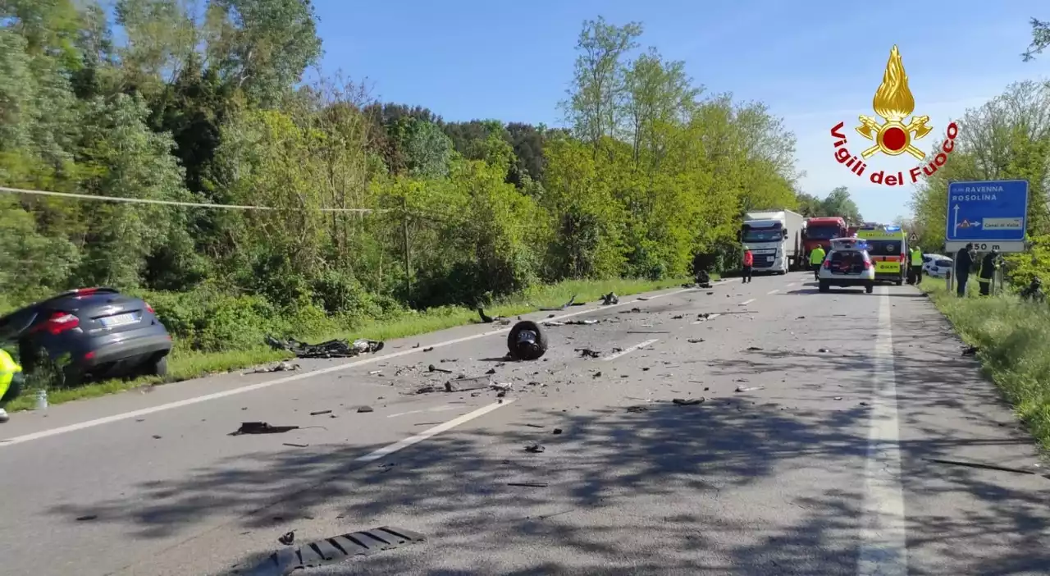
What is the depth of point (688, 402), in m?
8.922
